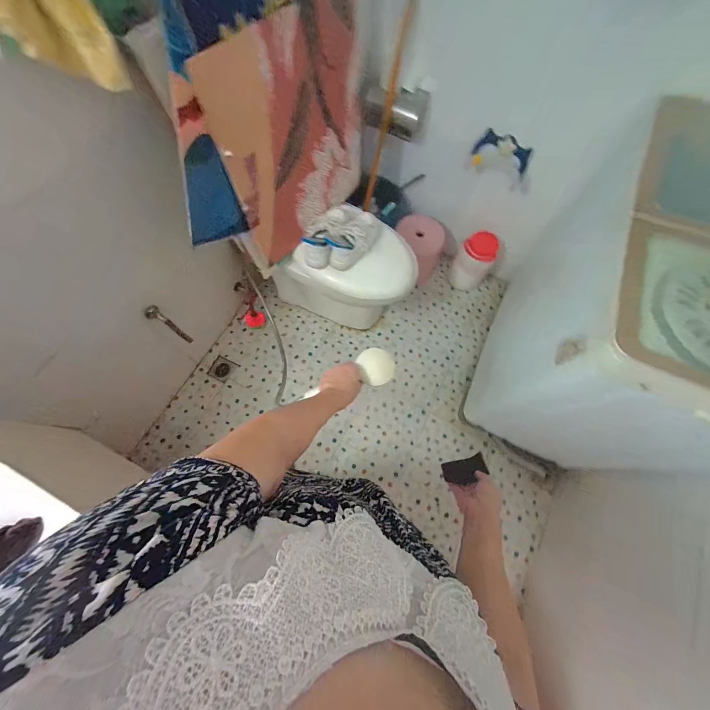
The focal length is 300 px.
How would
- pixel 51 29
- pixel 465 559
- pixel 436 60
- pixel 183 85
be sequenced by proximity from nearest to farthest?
pixel 51 29 → pixel 183 85 → pixel 436 60 → pixel 465 559

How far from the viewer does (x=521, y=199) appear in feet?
4.403

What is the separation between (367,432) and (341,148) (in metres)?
1.074

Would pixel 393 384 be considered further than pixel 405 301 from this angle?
No

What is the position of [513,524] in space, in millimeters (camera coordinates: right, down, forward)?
(631, 679, 1212)

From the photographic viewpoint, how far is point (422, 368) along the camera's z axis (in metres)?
1.456

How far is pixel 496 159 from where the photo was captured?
1.174 meters

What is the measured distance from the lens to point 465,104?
3.868ft

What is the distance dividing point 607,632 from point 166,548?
1416 millimetres

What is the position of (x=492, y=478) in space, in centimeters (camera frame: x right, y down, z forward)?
(58.4, 52.6, 129.0)

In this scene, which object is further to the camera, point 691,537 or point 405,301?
point 405,301

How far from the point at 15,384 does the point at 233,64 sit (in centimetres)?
92.6

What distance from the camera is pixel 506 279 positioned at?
1489 mm

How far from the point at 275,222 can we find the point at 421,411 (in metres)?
0.977

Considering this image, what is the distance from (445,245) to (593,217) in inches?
22.49

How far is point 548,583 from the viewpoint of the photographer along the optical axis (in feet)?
3.917

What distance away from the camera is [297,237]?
41.10 inches

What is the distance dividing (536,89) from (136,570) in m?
1.614

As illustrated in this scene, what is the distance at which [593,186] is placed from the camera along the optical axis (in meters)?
1.140

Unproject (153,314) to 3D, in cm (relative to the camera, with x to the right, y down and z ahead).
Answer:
(-68.9, -14.0, 103.8)

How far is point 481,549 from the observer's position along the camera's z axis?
4.071 ft

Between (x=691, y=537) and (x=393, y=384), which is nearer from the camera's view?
(x=691, y=537)

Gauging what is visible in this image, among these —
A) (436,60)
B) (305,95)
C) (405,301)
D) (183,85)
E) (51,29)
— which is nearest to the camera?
(51,29)
